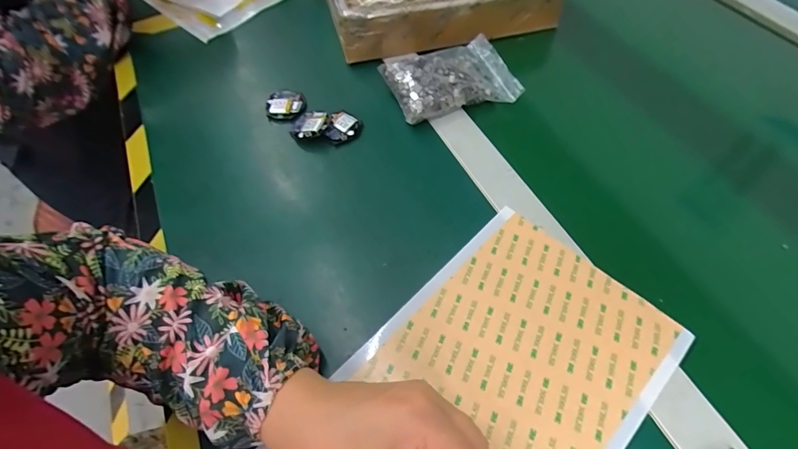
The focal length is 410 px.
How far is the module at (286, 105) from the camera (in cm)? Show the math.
Edges: (265, 105), (306, 105)
Physical size ≈ 4.5 cm
Apparent size = 306 − 265 = 41 px
Distance from the camera = focal length × physical size ÷ apparent size = 410 × 4.5 ÷ 41 = 45.0 cm
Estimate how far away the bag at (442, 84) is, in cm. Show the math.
Edges: (392, 94), (505, 64)
Physical size ≈ 12.9 cm
Apparent size = √((505 − 392)² + (94 − 64)²) = 117 px
Distance from the camera = focal length × physical size ÷ apparent size = 410 × 12.9 ÷ 117 = 45.2 cm
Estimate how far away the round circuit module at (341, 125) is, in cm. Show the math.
Edges: (325, 129), (361, 129)
Physical size ≈ 3.8 cm
Apparent size = 361 − 325 = 36 px
Distance from the camera = focal length × physical size ÷ apparent size = 410 × 3.8 ÷ 36 = 43.3 cm
